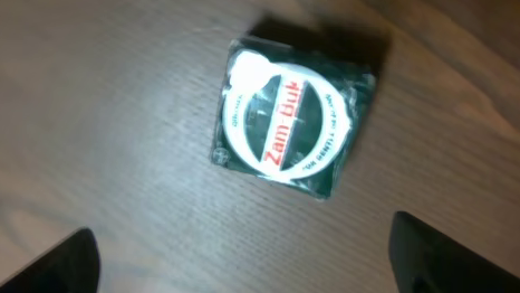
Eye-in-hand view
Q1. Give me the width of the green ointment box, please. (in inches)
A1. around 2.4 inches

